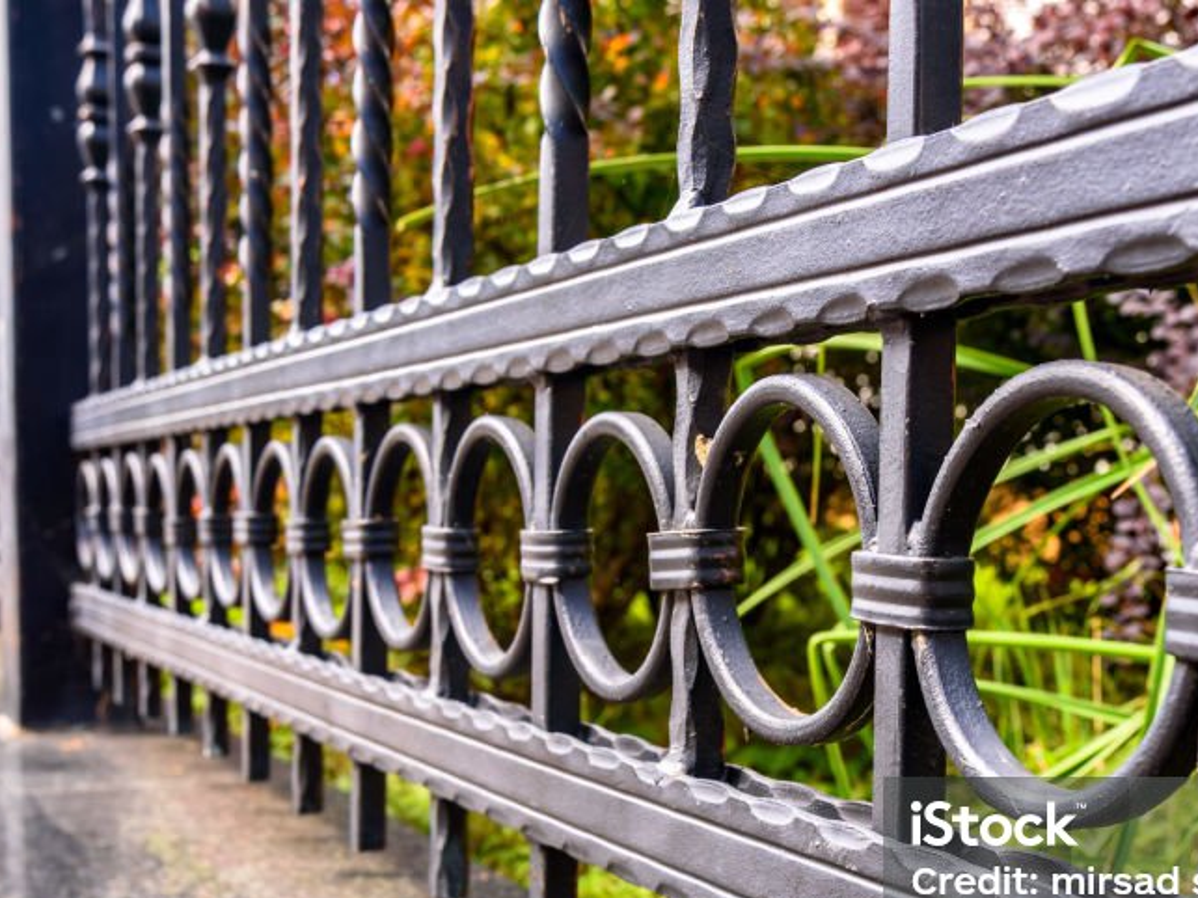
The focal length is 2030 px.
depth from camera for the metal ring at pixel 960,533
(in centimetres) Roughly 55.7cm.
